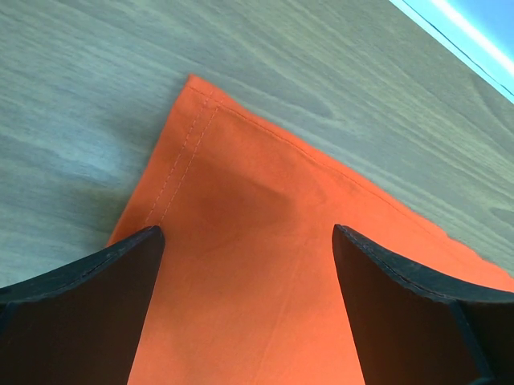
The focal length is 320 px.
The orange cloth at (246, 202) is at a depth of one hundred sixty-four millimetres.
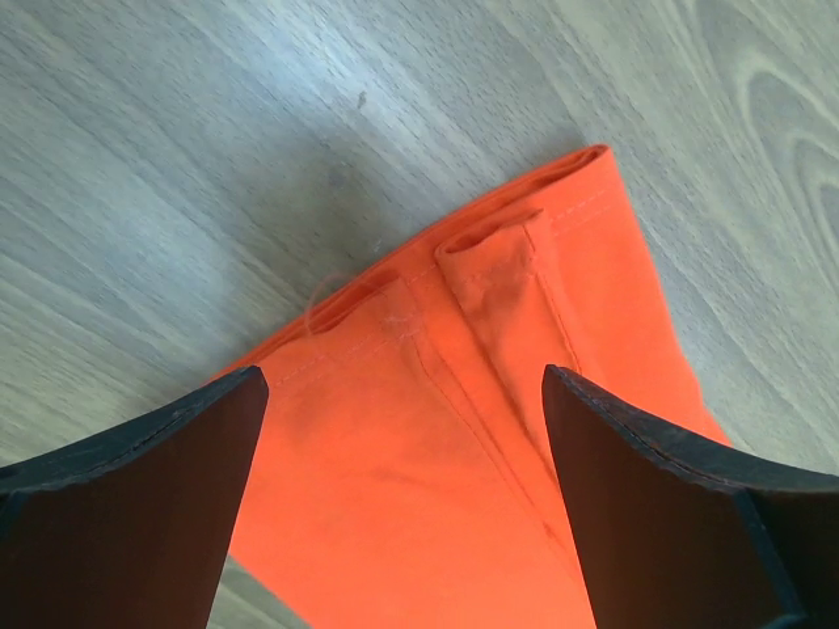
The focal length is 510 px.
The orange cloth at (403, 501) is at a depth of two hundred fifteen millimetres.
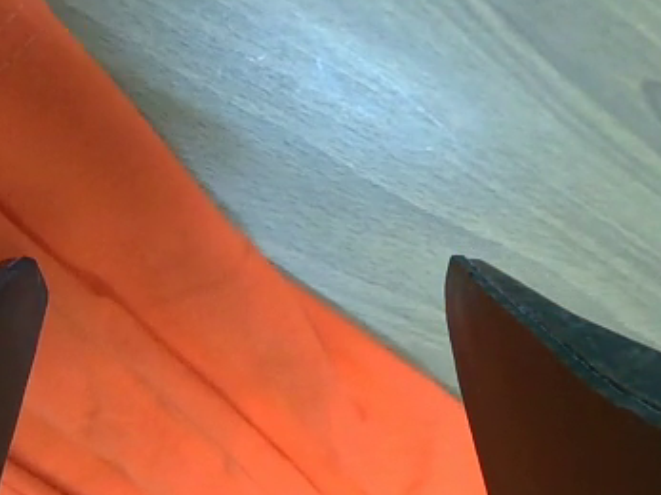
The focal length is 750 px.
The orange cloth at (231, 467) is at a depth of two hundred twenty-three millimetres.
